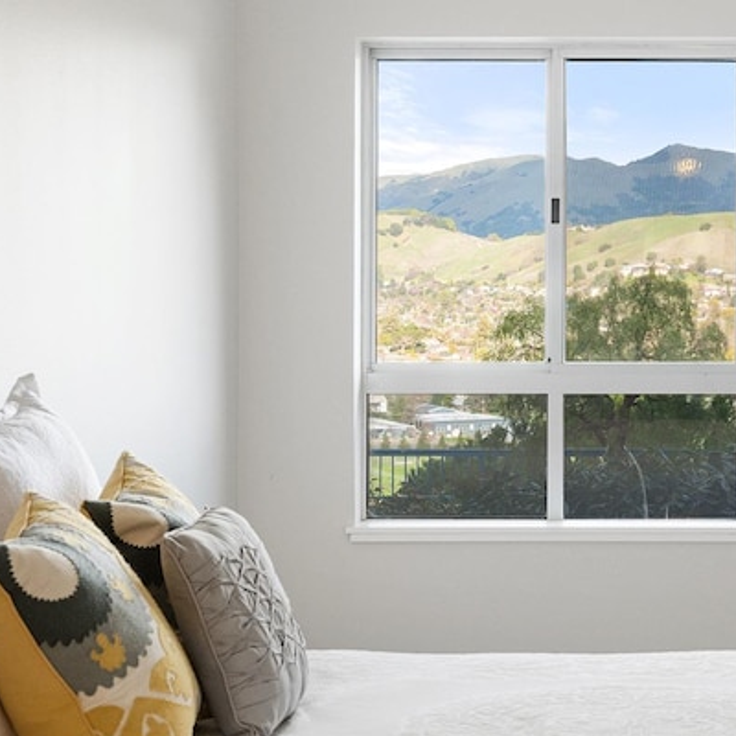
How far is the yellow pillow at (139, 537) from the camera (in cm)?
205.5
